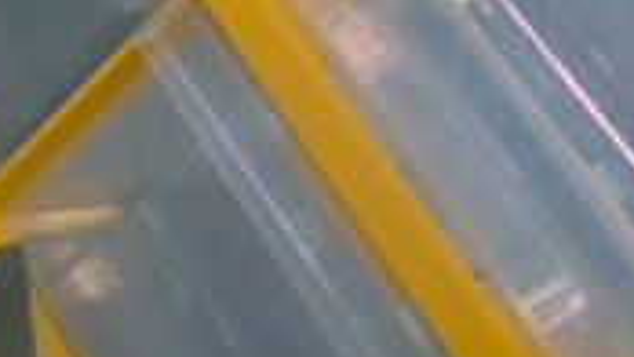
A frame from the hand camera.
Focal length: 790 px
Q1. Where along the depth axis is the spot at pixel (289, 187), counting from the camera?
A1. Maybe 0.165m.

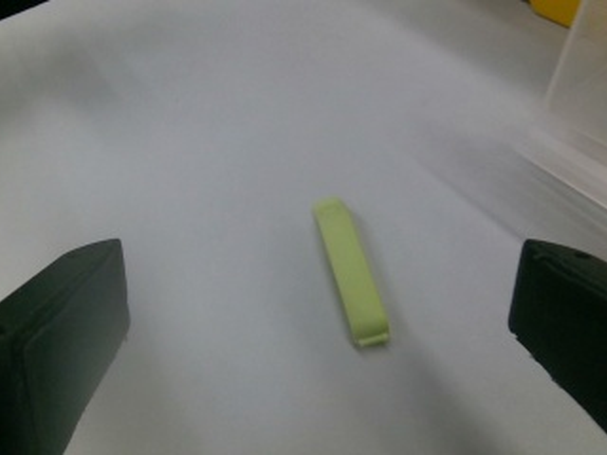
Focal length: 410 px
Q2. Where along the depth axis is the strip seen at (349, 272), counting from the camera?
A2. Maybe 0.158m.

